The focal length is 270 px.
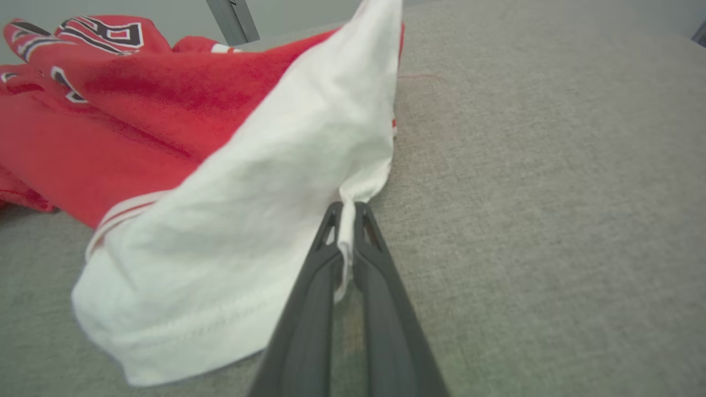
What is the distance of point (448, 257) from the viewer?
10.3cm

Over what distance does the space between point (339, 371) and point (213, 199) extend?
0.222 ft

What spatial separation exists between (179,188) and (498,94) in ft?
0.538

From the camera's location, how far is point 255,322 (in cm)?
8.7

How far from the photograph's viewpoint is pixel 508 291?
9.4 cm

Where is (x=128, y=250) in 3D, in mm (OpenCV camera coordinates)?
(-67, 16, 79)

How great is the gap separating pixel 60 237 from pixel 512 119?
0.788 ft

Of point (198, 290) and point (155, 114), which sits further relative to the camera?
point (155, 114)

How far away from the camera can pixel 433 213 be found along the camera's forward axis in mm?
114

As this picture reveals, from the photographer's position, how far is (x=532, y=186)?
0.380ft

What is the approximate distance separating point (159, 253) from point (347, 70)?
3.24 inches

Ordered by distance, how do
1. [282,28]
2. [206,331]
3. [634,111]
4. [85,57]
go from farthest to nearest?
[282,28] > [634,111] > [85,57] > [206,331]

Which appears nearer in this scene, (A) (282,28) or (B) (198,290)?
(B) (198,290)

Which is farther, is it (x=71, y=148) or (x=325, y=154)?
(x=71, y=148)

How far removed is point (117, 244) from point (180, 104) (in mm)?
68

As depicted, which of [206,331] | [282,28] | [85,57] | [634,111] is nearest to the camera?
[206,331]

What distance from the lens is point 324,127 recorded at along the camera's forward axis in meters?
0.088

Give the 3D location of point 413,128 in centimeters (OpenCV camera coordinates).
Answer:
(3.3, -3.6, 14.4)

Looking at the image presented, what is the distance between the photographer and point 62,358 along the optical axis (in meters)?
0.097

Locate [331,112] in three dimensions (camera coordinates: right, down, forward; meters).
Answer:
(-0.007, -0.027, 0.088)

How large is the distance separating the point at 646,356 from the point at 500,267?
0.050 m

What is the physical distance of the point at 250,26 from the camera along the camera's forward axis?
0.493m

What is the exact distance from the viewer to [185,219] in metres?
0.080
